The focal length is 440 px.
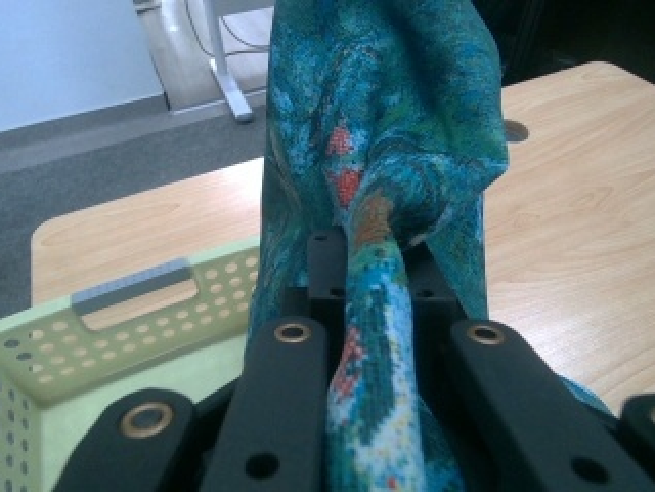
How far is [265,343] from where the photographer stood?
0.231 ft

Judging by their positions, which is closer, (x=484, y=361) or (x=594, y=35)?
(x=484, y=361)

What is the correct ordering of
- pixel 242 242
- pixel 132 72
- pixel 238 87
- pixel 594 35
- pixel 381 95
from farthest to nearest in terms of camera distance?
pixel 238 87 > pixel 132 72 > pixel 594 35 > pixel 242 242 > pixel 381 95

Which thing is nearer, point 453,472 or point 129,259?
point 453,472

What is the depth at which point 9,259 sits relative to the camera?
4.075 ft

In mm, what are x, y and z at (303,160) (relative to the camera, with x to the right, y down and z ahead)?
(-7, -24, 123)

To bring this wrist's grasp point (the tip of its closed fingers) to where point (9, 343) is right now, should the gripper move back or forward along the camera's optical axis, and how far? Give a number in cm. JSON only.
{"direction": "forward", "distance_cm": 16.8}

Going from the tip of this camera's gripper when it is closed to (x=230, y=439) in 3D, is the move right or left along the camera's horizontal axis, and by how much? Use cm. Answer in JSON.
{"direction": "left", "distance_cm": 2.0}

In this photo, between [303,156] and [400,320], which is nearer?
[400,320]

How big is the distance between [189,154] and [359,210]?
1.572 meters

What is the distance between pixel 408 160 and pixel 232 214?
0.381 metres

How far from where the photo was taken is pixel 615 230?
0.434 metres

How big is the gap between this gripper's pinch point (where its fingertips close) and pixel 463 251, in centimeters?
2.6

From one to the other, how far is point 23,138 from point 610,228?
1.830m

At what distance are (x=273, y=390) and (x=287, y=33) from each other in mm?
107

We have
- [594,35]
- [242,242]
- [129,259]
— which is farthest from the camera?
[594,35]

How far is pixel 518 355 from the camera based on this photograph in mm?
68

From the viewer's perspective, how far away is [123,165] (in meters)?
1.523

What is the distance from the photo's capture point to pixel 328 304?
0.081m

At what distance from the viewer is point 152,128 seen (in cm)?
166.1

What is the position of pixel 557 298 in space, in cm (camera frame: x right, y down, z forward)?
(19.7, 4.5, 38.2)

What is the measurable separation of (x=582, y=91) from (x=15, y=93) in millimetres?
1691

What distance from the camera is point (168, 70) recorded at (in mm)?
1946

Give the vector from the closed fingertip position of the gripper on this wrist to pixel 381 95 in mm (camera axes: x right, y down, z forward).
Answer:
(5, -45, 1)

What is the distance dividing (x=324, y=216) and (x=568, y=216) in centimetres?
40.7

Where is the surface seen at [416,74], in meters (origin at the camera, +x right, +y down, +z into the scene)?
(0.022, -0.043, 0.110)

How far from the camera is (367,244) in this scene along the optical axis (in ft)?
0.272
